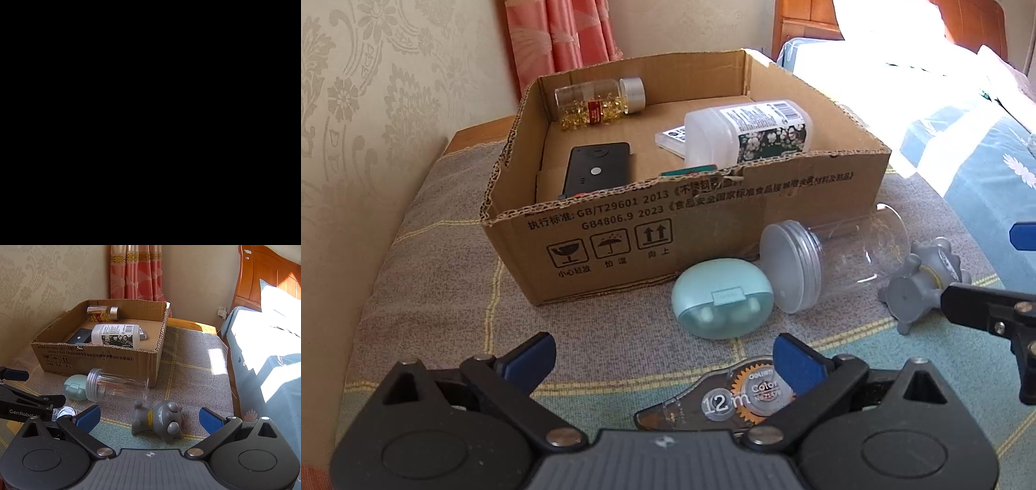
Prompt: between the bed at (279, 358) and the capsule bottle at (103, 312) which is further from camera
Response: the bed

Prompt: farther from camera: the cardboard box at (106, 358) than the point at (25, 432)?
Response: yep

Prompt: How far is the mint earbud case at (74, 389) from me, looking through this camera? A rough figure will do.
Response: around 229 mm

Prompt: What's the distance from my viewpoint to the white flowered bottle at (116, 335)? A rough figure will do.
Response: around 250 mm

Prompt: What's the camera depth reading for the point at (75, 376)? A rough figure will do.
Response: around 251 mm

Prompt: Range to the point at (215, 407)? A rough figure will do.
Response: around 240 mm

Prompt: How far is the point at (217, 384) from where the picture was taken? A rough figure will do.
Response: around 277 mm

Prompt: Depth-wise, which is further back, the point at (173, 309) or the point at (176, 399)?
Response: the point at (173, 309)

